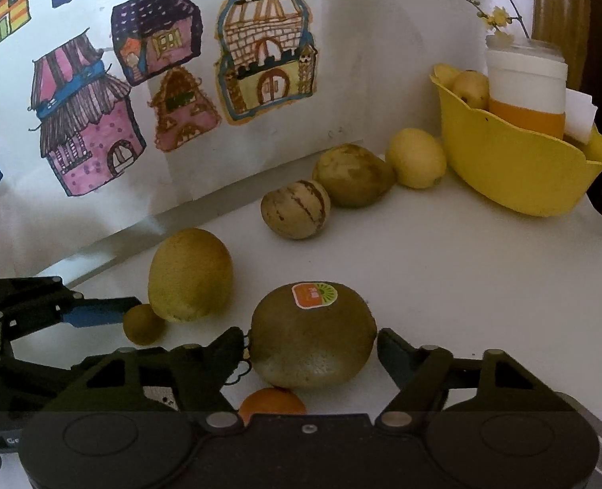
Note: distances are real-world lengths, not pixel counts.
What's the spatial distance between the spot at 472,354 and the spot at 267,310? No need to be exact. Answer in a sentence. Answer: The actual distance between the spot at 472,354 and the spot at 267,310 is close to 13 centimetres.
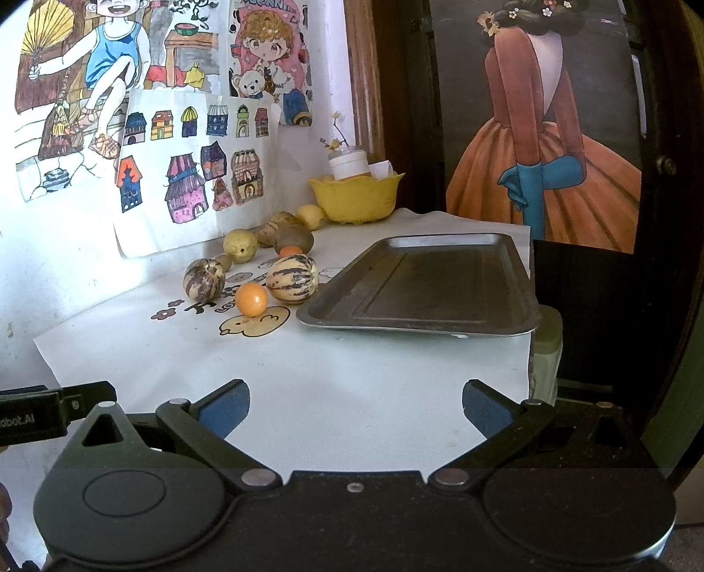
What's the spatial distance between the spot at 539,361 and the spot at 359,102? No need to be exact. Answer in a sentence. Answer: The actual distance between the spot at 539,361 and the spot at 359,102 is close to 77 centimetres.
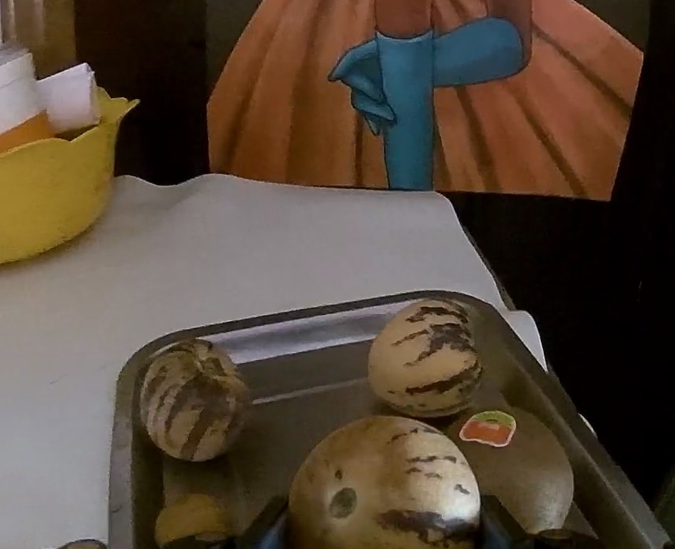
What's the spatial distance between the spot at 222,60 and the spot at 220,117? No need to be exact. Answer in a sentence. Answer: The actual distance between the spot at 222,60 and the spot at 220,117 is close to 8 centimetres.
